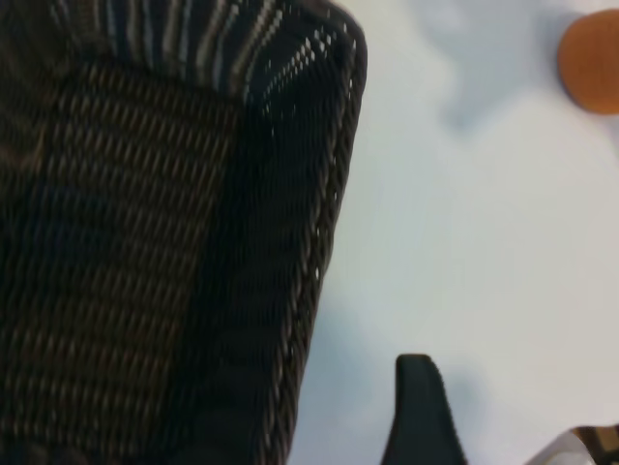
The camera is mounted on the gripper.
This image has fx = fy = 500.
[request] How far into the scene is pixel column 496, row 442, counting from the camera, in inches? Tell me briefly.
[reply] The depth of pixel column 496, row 442 is 13.7 inches.
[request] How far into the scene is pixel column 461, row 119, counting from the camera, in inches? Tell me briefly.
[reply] The depth of pixel column 461, row 119 is 14.6 inches.
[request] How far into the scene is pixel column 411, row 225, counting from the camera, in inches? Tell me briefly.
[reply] The depth of pixel column 411, row 225 is 13.6 inches.
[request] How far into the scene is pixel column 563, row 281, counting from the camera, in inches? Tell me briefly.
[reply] The depth of pixel column 563, row 281 is 15.0 inches.
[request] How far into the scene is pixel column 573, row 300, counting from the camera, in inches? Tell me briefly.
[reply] The depth of pixel column 573, row 300 is 15.0 inches.
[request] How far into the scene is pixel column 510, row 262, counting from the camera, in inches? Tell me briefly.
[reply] The depth of pixel column 510, row 262 is 14.5 inches.
